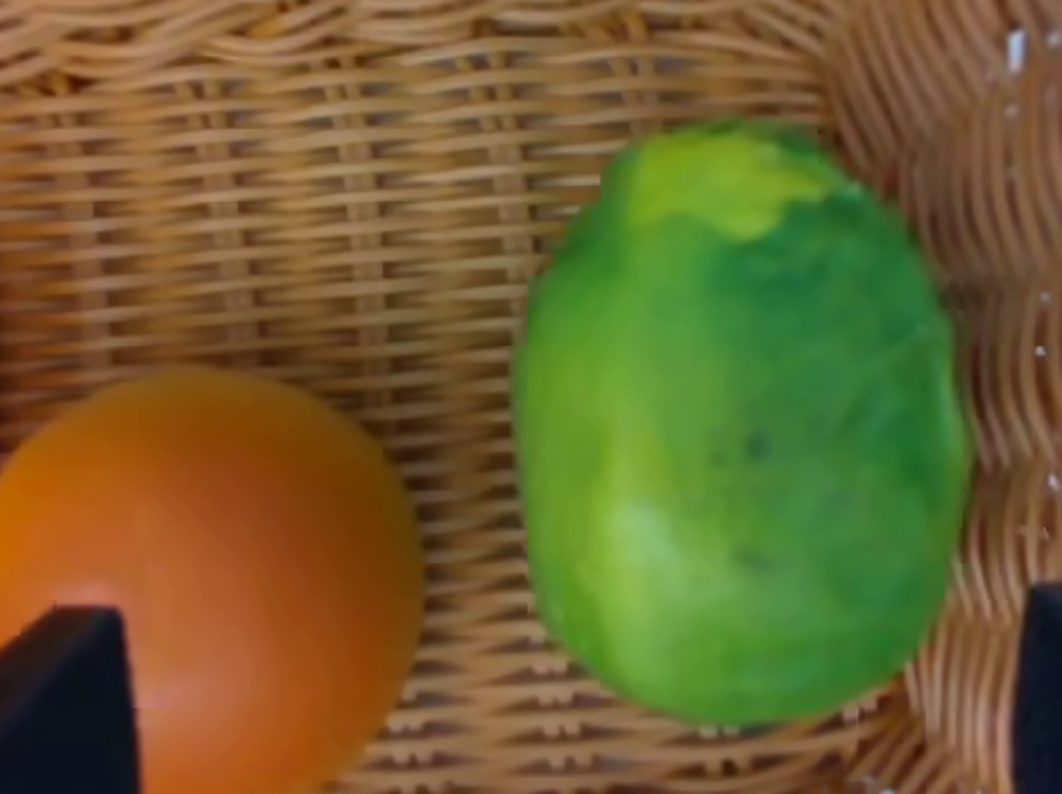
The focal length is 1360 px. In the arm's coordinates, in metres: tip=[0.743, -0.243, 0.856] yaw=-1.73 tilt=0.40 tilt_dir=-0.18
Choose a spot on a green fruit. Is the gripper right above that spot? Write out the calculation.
Green fruit: pixel (741, 424)
Where the gripper would land: (552, 546)
Error right in the picture ≈ 0.025 m
Error up in the picture ≈ 0.017 m
Picture right, in the arm's axes = (cos(yaw), sin(yaw)) = (cos(-1.73), sin(-1.73)) = (-0.159, -0.987)
Picture up, in the arm's axes = (-sin(yaw), cos(yaw)) = (0.987, -0.159)
Move = error right × picture right + error up × picture up = 0.025 × (-0.159, -0.987) + 0.017 × (0.987, -0.159) = (0.013, -0.027) m
Goal = tip + move = (0.743, -0.243) + (0.013, -0.027) = (0.756, -0.270) m
Length of the move = √(0.013² + (-0.027)²) = 0.030 m
Lined up (within 0.02 m)? 0.030 ≥ 0.02, so no
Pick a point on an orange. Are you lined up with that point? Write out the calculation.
Orange: pixel (213, 503)
Where the gripper would land: (552, 546)
Error right in the picture ≈ -0.047 m
Error up in the picture ≈ 0.006 m
Picture right, in the arm's axes = (cos(yaw), sin(yaw)) = (cos(-1.73), sin(-1.73)) = (-0.159, -0.987)
Picture up, in the arm's axes = (-sin(yaw), cos(yaw)) = (0.987, -0.159)
Move = error right × picture right + error up × picture up = -0.047 × (-0.159, -0.987) + 0.006 × (0.987, -0.159) = (0.013, 0.045) m
Goal = tip + move = (0.743, -0.243) + (0.013, 0.045) = (0.756, -0.198) m
Length of the move = √(0.013² + 0.045²) = 0.047 m
Lined up (within 0.02 m)? 0.047 ≥ 0.02, so no
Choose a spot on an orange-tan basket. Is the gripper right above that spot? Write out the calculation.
Orange-tan basket: pixel (243, 66)
Where the gripper would land: (552, 546)
Error right in the picture ≈ -0.052 m
Error up in the picture ≈ 0.076 m
Picture right, in the arm's axes = (cos(yaw), sin(yaw)) = (cos(-1.73), sin(-1.73)) = (-0.159, -0.987)
Picture up, in the arm's axes = (-sin(yaw), cos(yaw)) = (0.987, -0.159)
Move = error right × picture right + error up × picture up = -0.052 × (-0.159, -0.987) + 0.076 × (0.987, -0.159) = (0.083, 0.039) m
Goal = tip + move = (0.743, -0.243) + (0.083, 0.039) = (0.826, -0.204) m
Length of the move = √(0.083² + 0.039²) = 0.092 m
Lined up (within 0.02 m)? 0.092 ≥ 0.02, so no
